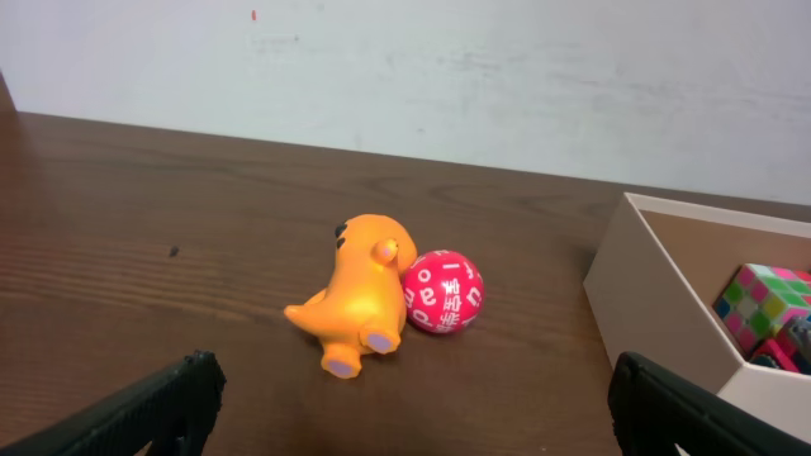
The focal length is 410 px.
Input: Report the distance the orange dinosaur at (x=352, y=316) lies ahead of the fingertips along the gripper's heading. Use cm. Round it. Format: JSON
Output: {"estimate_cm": 13}
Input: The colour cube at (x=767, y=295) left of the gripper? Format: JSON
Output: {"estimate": false}
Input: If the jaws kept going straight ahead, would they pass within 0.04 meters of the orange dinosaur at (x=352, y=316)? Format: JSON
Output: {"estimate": false}
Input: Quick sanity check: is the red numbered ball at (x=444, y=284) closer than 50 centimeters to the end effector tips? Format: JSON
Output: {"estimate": true}
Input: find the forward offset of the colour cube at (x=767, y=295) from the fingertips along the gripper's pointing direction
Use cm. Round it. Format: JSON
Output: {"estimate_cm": 20}
